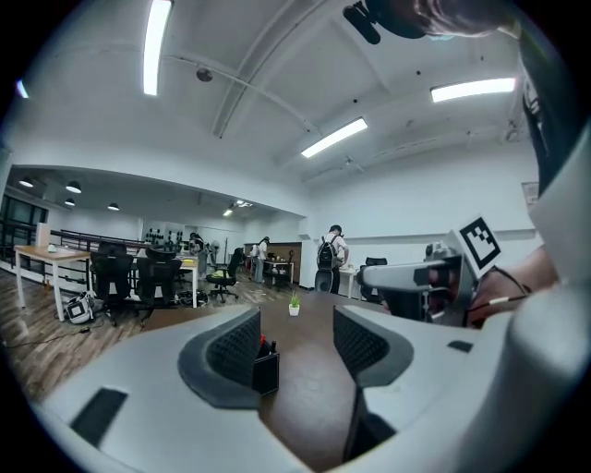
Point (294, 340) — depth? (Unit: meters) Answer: 0.461
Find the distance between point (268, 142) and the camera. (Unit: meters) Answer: 2.762
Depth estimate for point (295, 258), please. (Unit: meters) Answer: 4.577
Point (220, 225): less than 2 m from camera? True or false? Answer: false
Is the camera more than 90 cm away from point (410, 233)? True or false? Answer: true
